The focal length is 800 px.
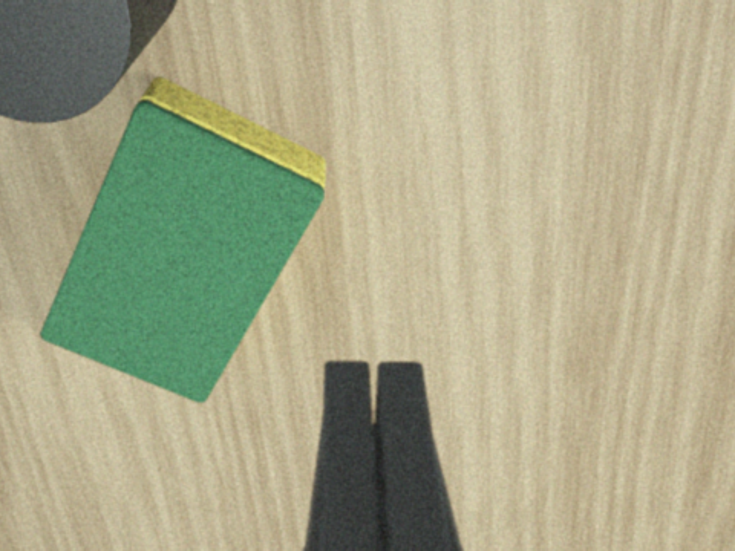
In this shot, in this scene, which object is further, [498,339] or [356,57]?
[498,339]

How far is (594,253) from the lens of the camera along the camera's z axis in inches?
12.78

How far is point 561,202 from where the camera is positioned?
31.3 cm

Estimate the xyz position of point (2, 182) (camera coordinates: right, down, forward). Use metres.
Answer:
(-0.141, -0.036, 0.300)

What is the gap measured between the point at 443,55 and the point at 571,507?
23.6 cm

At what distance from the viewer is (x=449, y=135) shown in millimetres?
297

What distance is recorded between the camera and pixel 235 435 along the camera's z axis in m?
0.369

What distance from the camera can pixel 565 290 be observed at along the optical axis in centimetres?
33.3

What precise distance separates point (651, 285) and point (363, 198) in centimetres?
12.5

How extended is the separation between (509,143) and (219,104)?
108 millimetres

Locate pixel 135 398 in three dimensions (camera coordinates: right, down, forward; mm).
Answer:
(-105, 56, 356)

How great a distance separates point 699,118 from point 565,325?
3.84 inches

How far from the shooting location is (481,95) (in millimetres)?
290

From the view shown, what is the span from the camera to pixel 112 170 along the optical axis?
26.5 centimetres

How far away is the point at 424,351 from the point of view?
1.139ft
